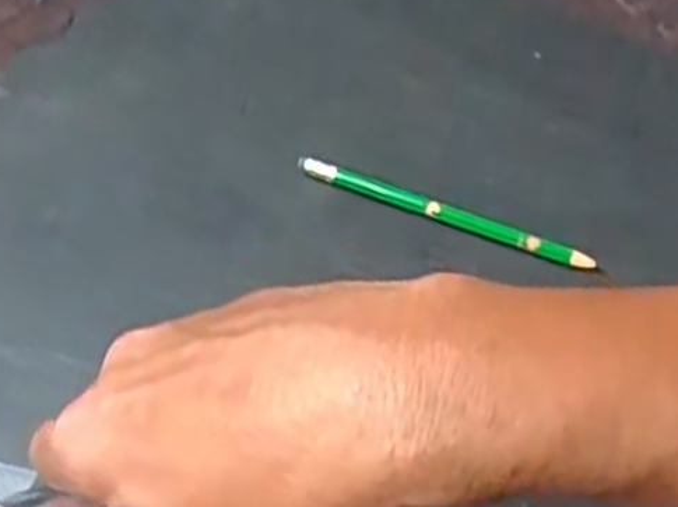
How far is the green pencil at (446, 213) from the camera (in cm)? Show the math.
Opposite edges: (298, 162), (597, 266)
Physical size across the view ≈ 13.8 cm
Size in pixels = √((597 − 298)² + (266 − 162)²) = 317 px
Focal length ≈ 1080 px
Distance from the camera = focal length × physical size ÷ size in pixels = 1080 × 13.8 ÷ 317 = 47.0 cm
